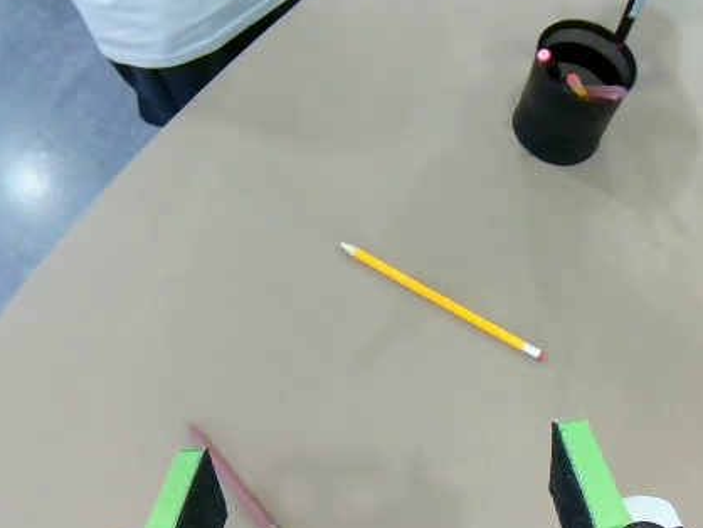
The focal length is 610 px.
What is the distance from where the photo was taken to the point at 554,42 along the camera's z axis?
0.457 meters

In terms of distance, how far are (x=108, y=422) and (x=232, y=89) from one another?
0.320 meters

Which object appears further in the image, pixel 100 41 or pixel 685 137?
pixel 100 41

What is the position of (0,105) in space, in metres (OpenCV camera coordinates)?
(-1.180, -0.538, 1.775)

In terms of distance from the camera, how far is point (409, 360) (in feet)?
1.511

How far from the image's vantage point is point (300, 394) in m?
0.455

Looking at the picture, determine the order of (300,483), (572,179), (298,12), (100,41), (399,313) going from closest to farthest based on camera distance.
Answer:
1. (300,483)
2. (399,313)
3. (572,179)
4. (298,12)
5. (100,41)

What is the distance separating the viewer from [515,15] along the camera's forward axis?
576mm

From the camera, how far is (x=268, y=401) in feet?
1.491

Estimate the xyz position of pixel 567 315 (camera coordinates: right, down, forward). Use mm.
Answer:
(172, 41, 466)

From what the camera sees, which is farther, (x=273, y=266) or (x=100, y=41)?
(x=100, y=41)

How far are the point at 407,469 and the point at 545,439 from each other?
0.107 meters

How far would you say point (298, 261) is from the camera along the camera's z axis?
493mm

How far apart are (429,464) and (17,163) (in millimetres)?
1727

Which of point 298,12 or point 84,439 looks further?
point 298,12

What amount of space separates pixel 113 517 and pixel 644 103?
60.0cm

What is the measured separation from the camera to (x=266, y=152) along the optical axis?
0.530m

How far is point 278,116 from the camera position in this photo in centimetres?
54.3

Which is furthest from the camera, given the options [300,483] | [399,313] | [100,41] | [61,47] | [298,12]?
[61,47]

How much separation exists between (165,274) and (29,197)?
1.419m

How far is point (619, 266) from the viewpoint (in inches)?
18.80

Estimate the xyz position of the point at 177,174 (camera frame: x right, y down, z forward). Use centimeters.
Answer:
(-15.6, -8.1, 52.8)

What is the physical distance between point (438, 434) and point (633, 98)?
0.370 m
